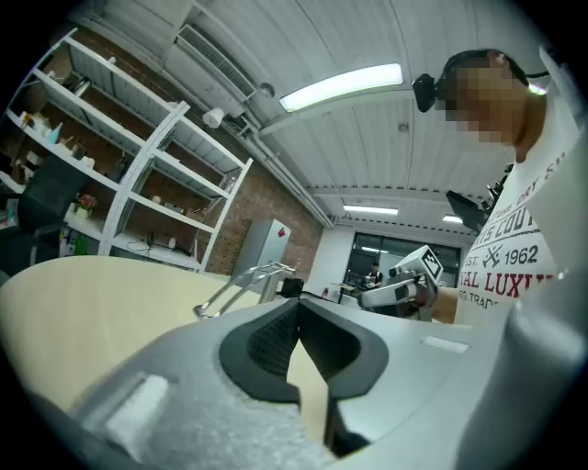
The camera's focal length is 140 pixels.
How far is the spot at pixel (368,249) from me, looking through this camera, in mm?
4175
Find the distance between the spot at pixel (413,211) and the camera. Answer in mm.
2634
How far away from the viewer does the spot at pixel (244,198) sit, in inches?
89.6
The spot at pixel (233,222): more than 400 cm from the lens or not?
no
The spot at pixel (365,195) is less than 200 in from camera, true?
yes
